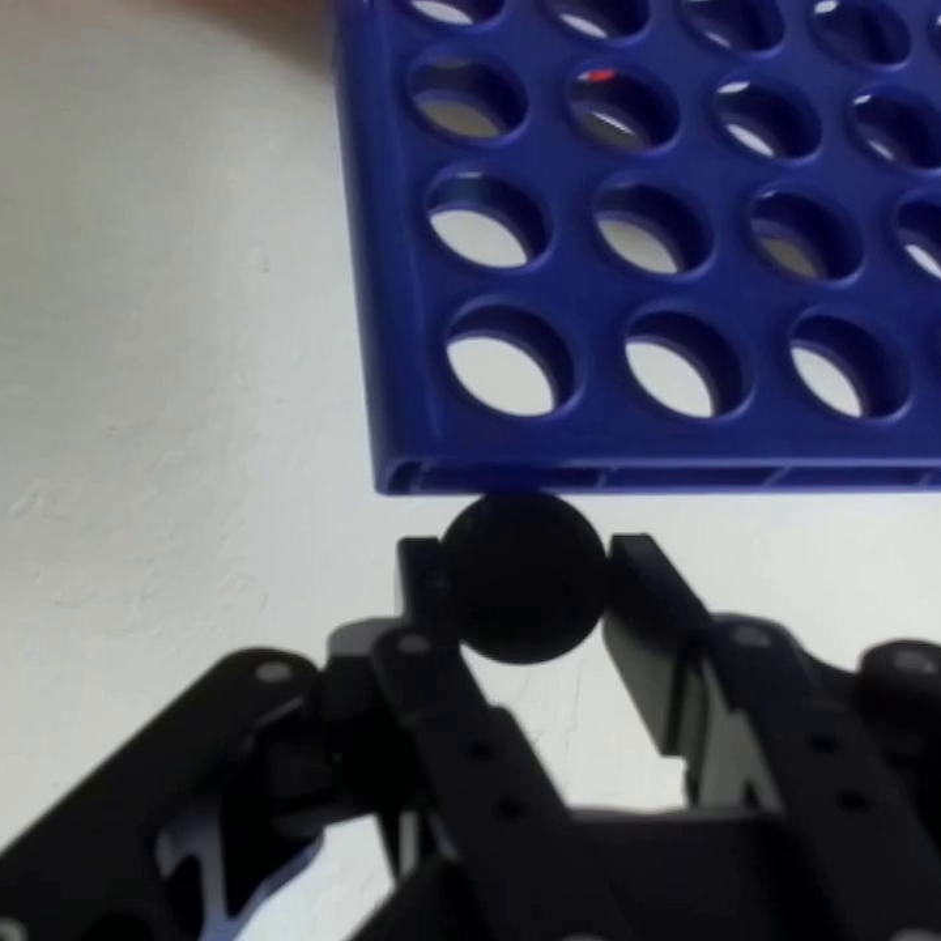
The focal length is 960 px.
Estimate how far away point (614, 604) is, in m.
0.162
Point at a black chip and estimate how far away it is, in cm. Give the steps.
Location: (523, 603)
Opposite edges: (518, 493), (532, 663)
Size in the image = √((532 − 518)² + (663 − 493)²) = 171 px
Actual size ≈ 2.9 cm
Distance from the camera = focal length × actual size ÷ size in the image = 960 × 2.9 ÷ 171 = 16.3 cm
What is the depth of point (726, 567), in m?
0.479
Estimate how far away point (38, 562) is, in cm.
26.8
